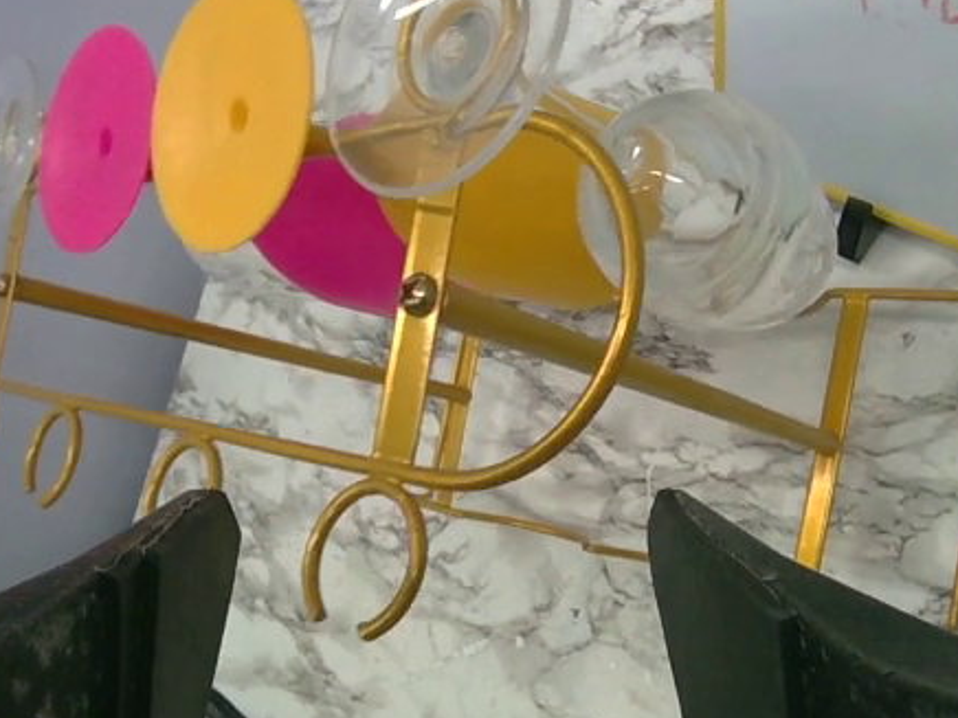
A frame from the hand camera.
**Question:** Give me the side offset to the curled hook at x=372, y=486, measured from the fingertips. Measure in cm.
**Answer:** 1.5cm left

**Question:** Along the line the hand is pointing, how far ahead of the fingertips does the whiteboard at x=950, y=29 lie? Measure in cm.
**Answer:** 25.8cm

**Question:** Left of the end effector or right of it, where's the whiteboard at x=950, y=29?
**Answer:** Right

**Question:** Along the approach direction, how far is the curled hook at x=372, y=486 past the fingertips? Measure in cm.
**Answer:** 2.4cm

